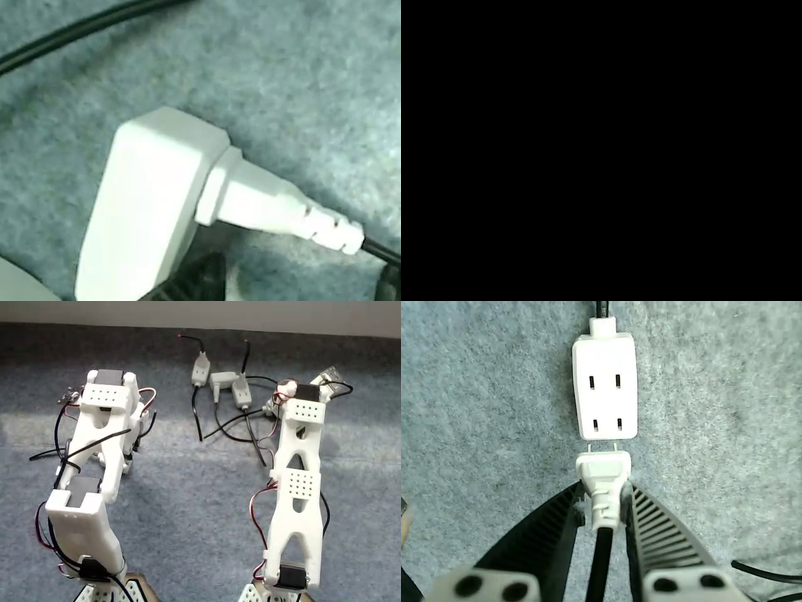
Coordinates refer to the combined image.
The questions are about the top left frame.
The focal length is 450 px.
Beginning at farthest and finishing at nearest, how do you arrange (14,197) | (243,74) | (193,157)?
1. (14,197)
2. (243,74)
3. (193,157)

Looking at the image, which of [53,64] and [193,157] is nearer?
[193,157]

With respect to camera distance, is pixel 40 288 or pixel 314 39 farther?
pixel 40 288

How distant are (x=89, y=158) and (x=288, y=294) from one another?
68 millimetres

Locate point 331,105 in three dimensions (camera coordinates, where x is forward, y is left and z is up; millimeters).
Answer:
(109, -32, 11)

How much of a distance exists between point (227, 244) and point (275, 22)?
0.06m

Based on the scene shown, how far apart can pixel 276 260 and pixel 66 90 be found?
7.4cm

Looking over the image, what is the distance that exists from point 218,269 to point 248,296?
0.03 m

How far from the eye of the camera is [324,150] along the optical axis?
11.2 centimetres

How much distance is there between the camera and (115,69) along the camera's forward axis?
0.13 metres

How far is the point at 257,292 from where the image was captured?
12.6 cm

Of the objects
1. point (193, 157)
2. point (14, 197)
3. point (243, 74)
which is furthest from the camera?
point (14, 197)

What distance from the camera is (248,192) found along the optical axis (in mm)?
103

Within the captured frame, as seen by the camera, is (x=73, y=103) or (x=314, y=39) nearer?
(x=314, y=39)

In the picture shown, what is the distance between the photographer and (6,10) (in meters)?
0.13

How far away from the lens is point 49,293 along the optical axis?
146 mm

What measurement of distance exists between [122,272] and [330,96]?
6.4 cm

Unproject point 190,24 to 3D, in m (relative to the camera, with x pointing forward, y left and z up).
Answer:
(0.119, 0.002, 0.032)

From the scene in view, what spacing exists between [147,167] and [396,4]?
0.07 meters

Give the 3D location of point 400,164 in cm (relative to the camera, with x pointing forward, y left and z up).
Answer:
(10.6, -4.9, -0.3)

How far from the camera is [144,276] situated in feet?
0.34

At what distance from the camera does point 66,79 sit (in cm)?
13.2

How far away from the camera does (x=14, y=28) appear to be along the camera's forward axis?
134 mm
